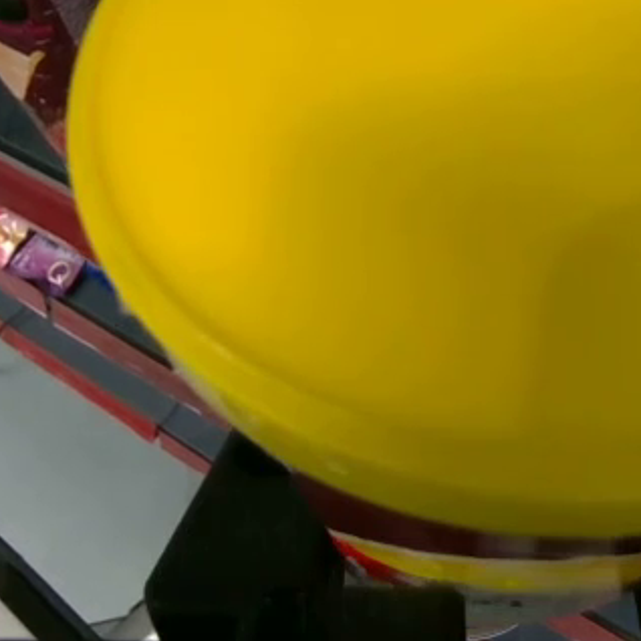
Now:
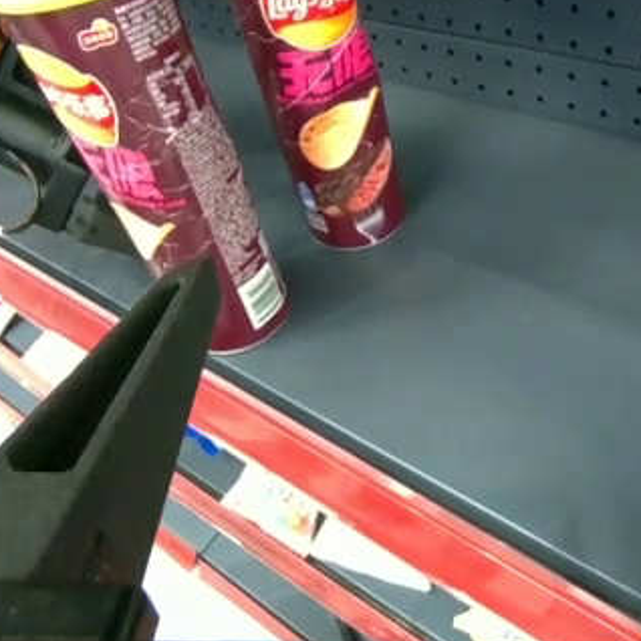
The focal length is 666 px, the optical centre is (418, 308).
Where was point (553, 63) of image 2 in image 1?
out of view
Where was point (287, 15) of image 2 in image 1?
out of view
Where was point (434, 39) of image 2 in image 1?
out of view
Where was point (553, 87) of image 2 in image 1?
out of view
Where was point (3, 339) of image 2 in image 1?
out of view
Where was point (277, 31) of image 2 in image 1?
out of view
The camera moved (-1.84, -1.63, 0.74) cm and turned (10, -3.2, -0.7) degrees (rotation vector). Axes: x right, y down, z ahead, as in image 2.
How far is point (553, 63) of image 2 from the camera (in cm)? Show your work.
Match in image 1: out of view, so can't triangulate
Estimated depth ≈ 45.3 cm
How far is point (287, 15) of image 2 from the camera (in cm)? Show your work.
Match in image 1: out of view, so can't triangulate
Estimated depth ≈ 29.8 cm
